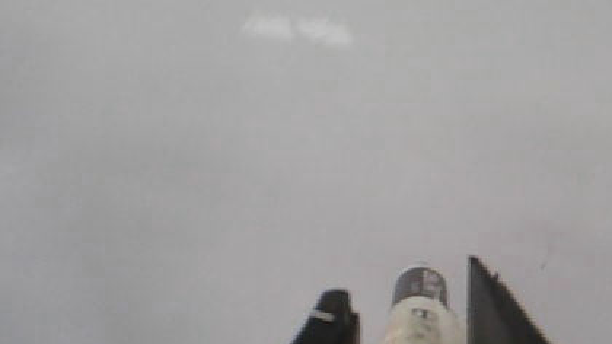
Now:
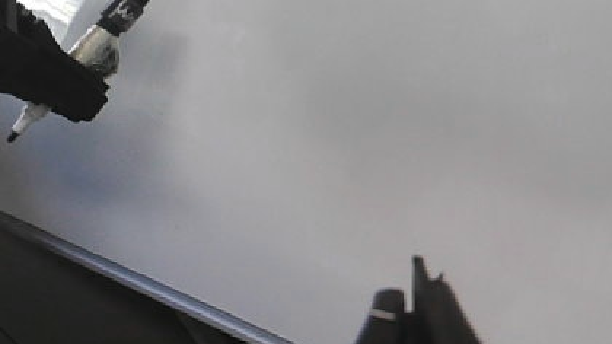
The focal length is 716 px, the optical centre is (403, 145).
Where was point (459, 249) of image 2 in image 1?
out of view
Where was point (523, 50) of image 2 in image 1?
[340, 212]
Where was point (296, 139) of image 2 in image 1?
[105, 294]
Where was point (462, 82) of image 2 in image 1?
[281, 240]
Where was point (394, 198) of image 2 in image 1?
out of view
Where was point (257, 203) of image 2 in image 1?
out of view
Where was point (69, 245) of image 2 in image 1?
out of view
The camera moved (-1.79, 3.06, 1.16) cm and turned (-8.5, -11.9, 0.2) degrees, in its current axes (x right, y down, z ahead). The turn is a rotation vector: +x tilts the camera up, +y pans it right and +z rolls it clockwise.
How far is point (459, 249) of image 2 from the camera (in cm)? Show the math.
Match in image 1: out of view, so can't triangulate
Depth ~ 45.6 cm
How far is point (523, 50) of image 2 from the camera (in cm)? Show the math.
Match in image 1: (340, 212)
Lens distortion: small
Without the rotation = (340, 212) rotated by (8.5, 11.9, -0.2) degrees = (490, 105)
Parallax in y = 105 - 50 = 55 px
Pixels from centre = 105 - 145 = -40 px
Depth = (focal length * move down - pixels from centre * move ahead) / parallax = (716 * 3.06 - (-40) * 1.16) / 55 = (2190.96 - (-46.4)) / 55 = 2237.36 / 55 = 40.7 cm
